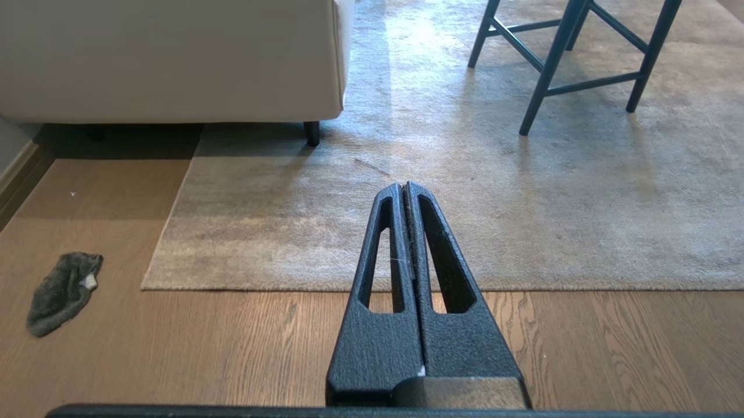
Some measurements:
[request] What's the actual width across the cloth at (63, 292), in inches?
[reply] Approx. 4.0 inches
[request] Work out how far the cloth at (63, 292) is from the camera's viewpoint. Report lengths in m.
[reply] Approx. 0.788 metres
